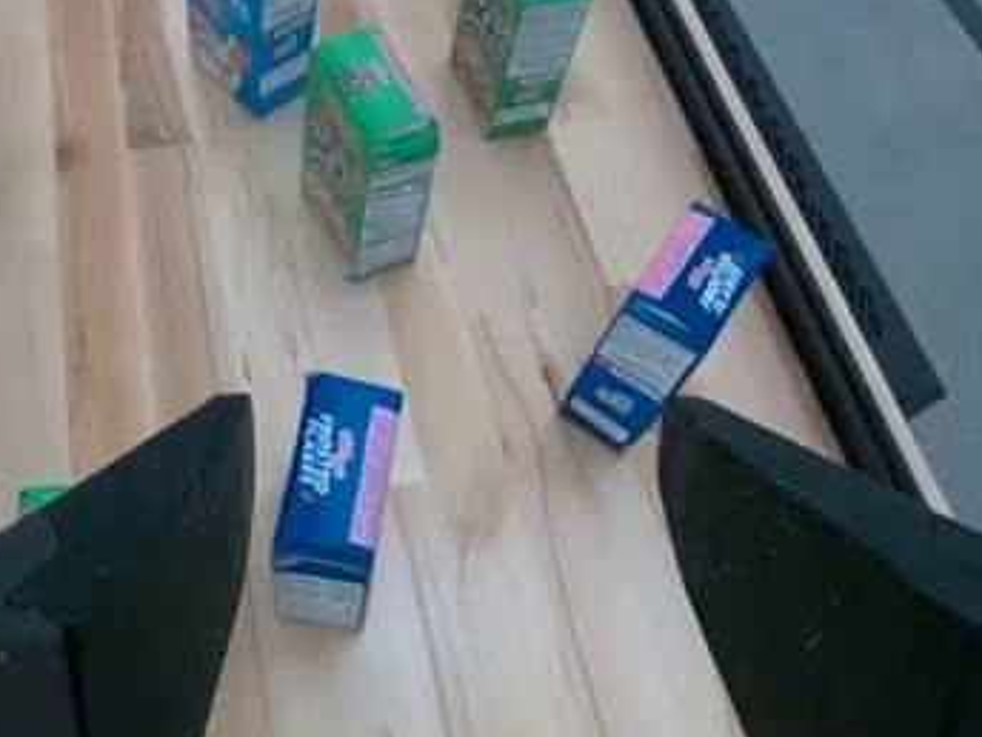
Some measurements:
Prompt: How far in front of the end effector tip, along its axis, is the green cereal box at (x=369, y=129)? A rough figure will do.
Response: approximately 0.34 metres

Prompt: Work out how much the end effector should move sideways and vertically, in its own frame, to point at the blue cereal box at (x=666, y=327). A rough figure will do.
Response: 0.11 metres to the right, 0.10 metres down

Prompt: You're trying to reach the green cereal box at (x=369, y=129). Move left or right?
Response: left

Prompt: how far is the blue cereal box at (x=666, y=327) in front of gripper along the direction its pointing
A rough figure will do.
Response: approximately 0.27 metres

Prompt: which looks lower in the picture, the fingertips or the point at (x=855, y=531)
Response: the point at (x=855, y=531)

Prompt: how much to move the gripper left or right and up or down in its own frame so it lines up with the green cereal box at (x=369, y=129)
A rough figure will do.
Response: 0.01 metres to the left, 0.03 metres down

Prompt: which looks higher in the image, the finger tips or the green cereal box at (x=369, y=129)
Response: the green cereal box at (x=369, y=129)

